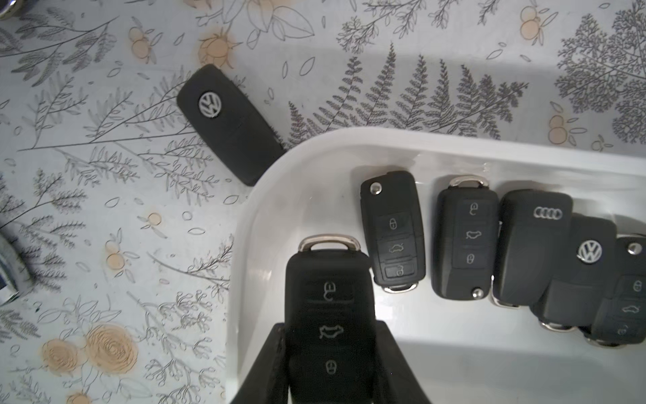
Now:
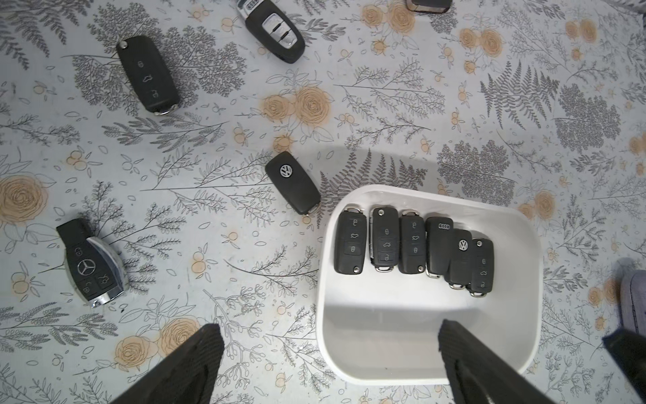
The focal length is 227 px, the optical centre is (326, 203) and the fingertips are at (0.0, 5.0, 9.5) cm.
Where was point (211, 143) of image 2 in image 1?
[98, 64]
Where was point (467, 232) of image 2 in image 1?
[605, 222]
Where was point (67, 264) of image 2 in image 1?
out of view
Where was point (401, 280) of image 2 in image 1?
[436, 307]
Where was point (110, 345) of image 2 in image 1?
[35, 346]
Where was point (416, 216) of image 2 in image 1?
[481, 189]
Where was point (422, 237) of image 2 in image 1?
[490, 234]
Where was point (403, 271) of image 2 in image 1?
[440, 293]
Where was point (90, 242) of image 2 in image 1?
out of view
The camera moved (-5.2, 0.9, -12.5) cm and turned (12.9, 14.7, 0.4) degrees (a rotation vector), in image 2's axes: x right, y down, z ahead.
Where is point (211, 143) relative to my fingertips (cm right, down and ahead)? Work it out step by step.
Match in image 1: (98, 64)
Lens distortion: small
Without the rotation = (98, 64) rotated by (-12.9, -14.7, -0.4) degrees = (-17, 94)
Shift in x = -17 - 211 = -228 px
Pixels from centre = -17 - 326 = -343 px
Depth = (focal length × move right - pixels from centre × move ahead) / shift = (227 × (-5.2) - (-343) × (-12.5)) / (-228) = (-1180.4 - 4287.5) / (-228) = -5467.9 / (-228) = 24.0 cm
Right of the camera ≈ -12.2 cm
Down from the camera ≈ -5.9 cm
From the fingertips = (right, down, depth) - fingertips = (-12.2, -5.9, 24.0) - (0.0, 5.0, 9.5) = (-12.2, -10.9, 14.5) cm
Would closing now pinch that exact spot? no
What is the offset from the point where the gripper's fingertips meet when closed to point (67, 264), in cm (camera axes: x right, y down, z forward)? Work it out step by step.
Match in image 1: out of view, so can't triangulate
Estimated depth ≈ 19.4 cm
Right of the camera ≈ -22.2 cm
Down from the camera ≈ 4.8 cm
From the fingertips = (right, down, depth) - fingertips = (-22.2, 4.8, 19.4) - (0.0, 5.0, 9.5) = (-22.2, -0.2, 9.9) cm
Would closing now pinch that exact spot? no
